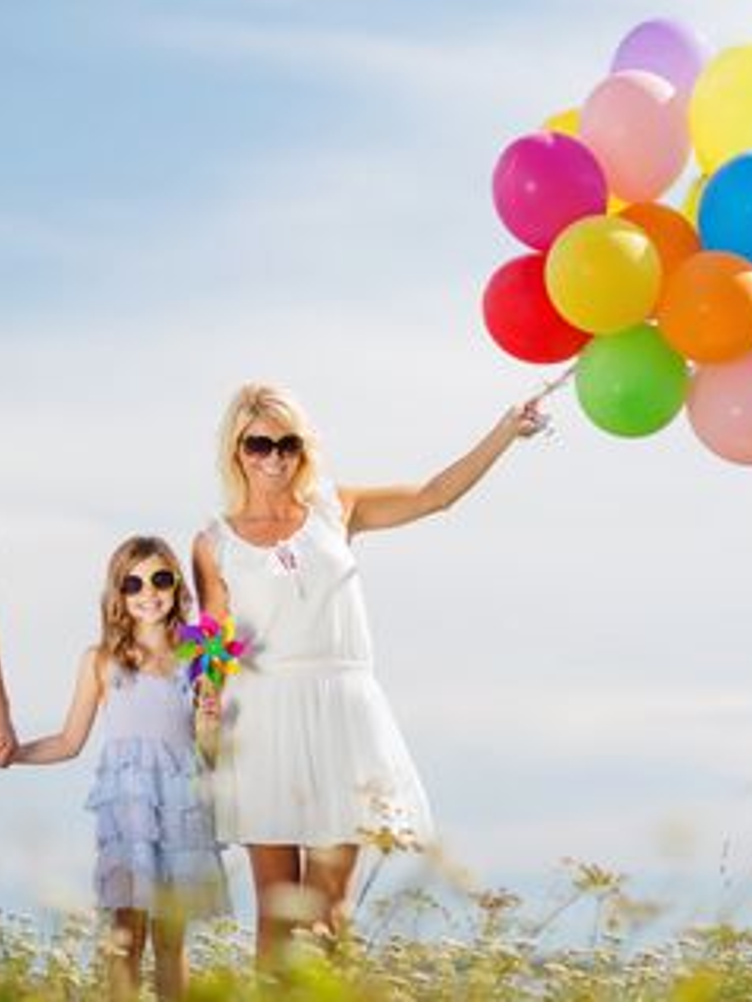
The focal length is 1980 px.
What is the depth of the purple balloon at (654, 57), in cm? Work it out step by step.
Opposite edges: (621, 39), (703, 66)
Real size ~ 30.6 cm
Size in pixels = sqrt((703 - 621)**2 + (66 - 39)**2) = 86 px
Depth = focal length * real size / size in pixels = 1980 * 30.6 / 86 = 704.5 cm
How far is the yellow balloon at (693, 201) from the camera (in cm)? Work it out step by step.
Opposite edges: (708, 174), (693, 229)
Real size ~ 19.6 cm
Size in pixels = sqrt((708 - 693)**2 + (229 - 174)**2) = 57 px
Depth = focal length * real size / size in pixels = 1980 * 19.6 / 57 = 680.8 cm
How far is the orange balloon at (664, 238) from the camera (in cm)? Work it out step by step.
Opposite edges: (627, 206), (676, 268)
Real size ~ 26.3 cm
Size in pixels = sqrt((676 - 627)**2 + (268 - 206)**2) = 79 px
Depth = focal length * real size / size in pixels = 1980 * 26.3 / 79 = 659.2 cm
